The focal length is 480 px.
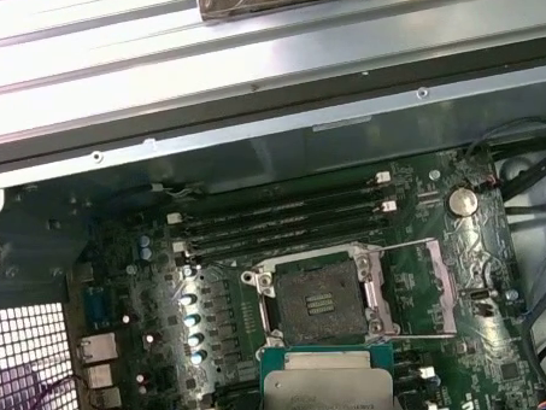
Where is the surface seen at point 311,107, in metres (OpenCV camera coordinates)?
(0.016, -0.040, 0.200)

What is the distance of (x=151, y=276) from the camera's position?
346 millimetres

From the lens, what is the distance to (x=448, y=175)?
1.113 ft

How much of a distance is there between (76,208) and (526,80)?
0.25 metres

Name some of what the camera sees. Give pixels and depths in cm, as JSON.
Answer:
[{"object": "cpu cover", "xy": [417, 286], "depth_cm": 33.1}]

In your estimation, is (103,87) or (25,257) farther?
(103,87)

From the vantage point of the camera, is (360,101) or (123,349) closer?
(360,101)

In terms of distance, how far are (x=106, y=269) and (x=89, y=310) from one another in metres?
0.03

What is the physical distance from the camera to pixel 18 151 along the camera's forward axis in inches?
8.17

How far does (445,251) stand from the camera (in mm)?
332

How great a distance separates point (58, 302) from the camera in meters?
0.31

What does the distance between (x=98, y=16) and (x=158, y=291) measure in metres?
0.23

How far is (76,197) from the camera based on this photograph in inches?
11.27

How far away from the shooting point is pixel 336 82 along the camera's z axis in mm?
201

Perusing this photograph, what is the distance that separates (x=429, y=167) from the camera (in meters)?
0.34

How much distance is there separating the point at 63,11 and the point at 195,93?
0.13 meters

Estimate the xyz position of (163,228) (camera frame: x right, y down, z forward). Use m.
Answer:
(-0.079, 0.017, 0.350)

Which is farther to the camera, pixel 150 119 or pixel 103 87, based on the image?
pixel 103 87
